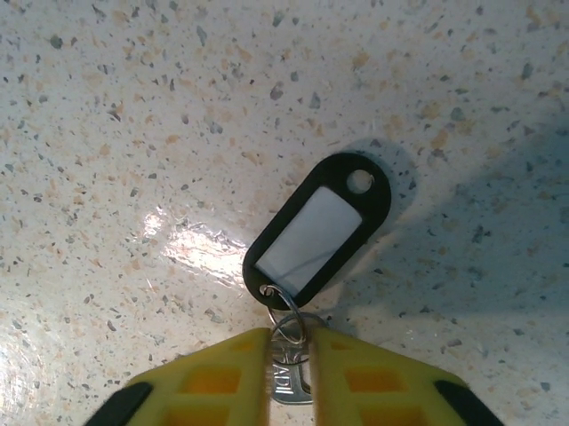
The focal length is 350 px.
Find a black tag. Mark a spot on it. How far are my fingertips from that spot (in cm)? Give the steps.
Where the fingertips would meet: pixel (291, 345), depth ≈ 9.3 cm
Black tag: pixel (329, 217), depth ≈ 9.1 cm
Ahead = object depth - fingertip depth = 9.1 - 9.3 = -0.2 cm
Right of the fingertips ≈ 1.0 cm
Down from the fingertips ≈ -3.4 cm
Straight-line distance = √(ahead² + right² + down²) = √((-0.2)² + 1.0² + (-3.4)²) = 3.5 cm
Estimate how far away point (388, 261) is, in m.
0.09
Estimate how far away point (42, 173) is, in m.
0.10
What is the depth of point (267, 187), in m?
0.09
